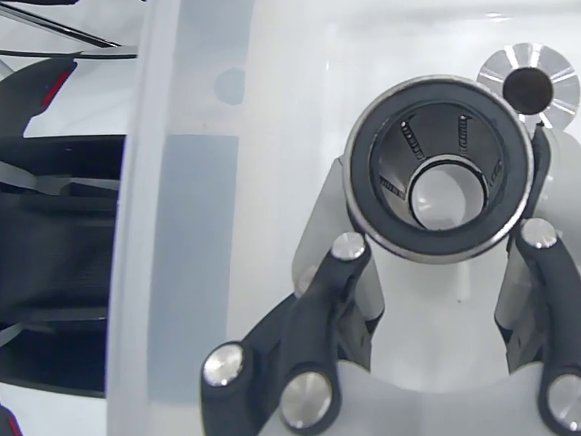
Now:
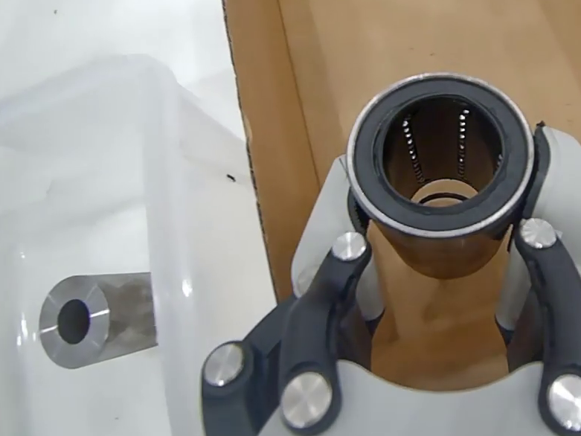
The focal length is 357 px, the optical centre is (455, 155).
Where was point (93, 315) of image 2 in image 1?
[562, 91]
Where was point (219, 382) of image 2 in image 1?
on the gripper
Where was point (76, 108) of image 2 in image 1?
out of view
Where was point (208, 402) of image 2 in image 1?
on the gripper
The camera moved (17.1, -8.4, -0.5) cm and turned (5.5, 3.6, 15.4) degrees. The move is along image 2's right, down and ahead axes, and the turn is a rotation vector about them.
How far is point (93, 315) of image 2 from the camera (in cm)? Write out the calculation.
Match in image 1: (562, 91)
Lens distortion: too large to triangulate
Depth by eye ≈ 13.5 cm
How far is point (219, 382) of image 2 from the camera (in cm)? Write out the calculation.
Match in image 1: it moves with the camera, so can't triangulate
Depth by eye ≈ 6.3 cm
